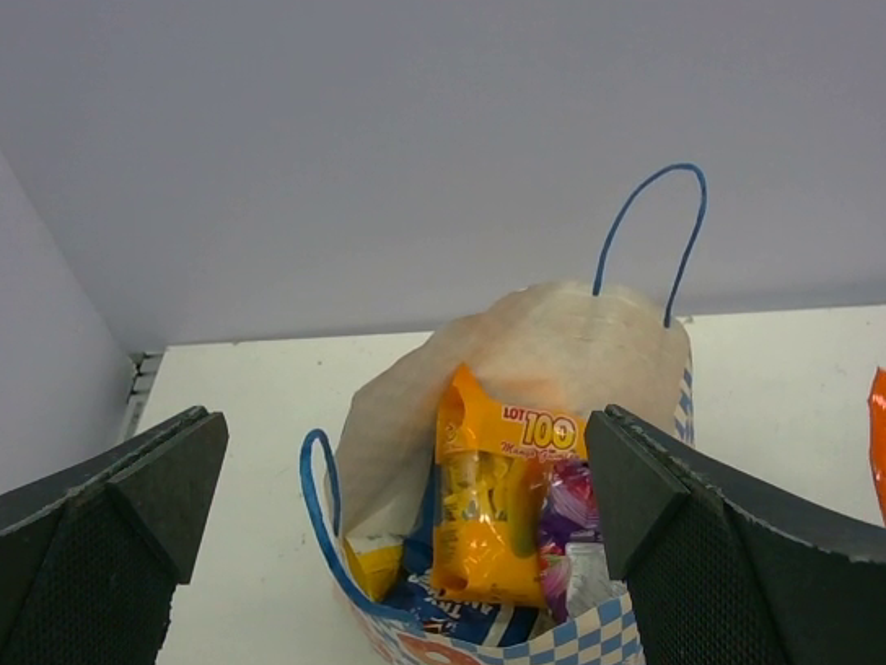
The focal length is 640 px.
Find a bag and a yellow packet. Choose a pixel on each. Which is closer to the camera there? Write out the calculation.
Bag: pixel (565, 347), depth ≈ 54.9 cm
Yellow packet: pixel (497, 447), depth ≈ 48.1 cm
Comparison: 48.1 < 54.9
Closer: yellow packet
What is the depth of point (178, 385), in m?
0.765
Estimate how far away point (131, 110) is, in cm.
57.9
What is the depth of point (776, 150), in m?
0.623
